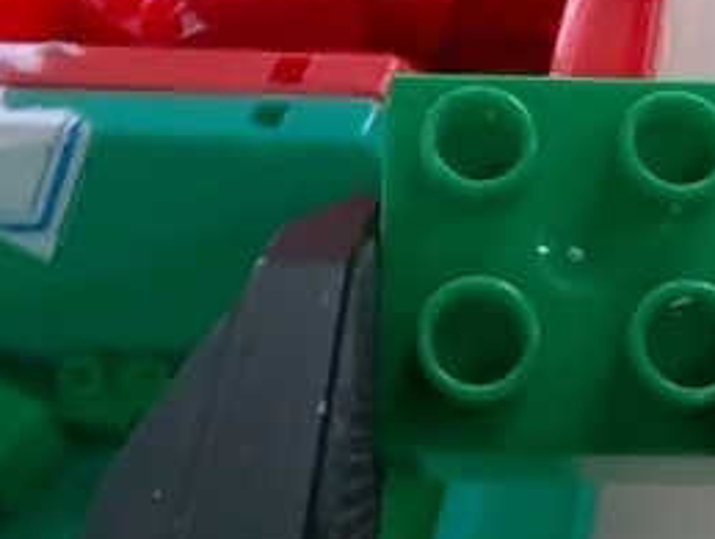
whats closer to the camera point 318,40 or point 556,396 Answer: Point 556,396.
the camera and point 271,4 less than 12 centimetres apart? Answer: No.
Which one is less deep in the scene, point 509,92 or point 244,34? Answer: Point 509,92.
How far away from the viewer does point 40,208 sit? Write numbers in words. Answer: Twenty-one centimetres.
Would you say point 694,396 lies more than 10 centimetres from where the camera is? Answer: No.
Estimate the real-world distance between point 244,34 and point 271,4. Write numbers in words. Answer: One centimetre.
